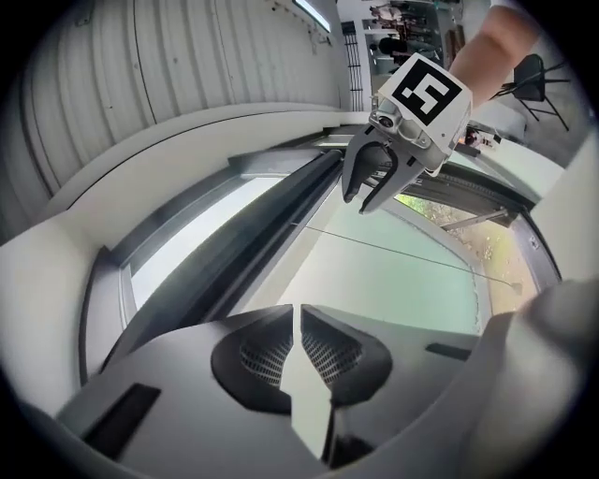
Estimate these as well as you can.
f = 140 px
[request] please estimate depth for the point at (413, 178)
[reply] 13.1 centimeters.
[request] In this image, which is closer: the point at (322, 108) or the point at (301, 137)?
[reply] The point at (301, 137).
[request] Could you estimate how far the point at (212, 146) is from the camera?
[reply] 71.5 centimeters.
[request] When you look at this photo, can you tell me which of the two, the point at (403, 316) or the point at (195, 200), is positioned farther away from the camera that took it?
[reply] The point at (195, 200).
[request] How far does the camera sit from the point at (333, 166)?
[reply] 40.9 centimeters.
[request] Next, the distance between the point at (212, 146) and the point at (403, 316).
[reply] 118.0 centimeters.
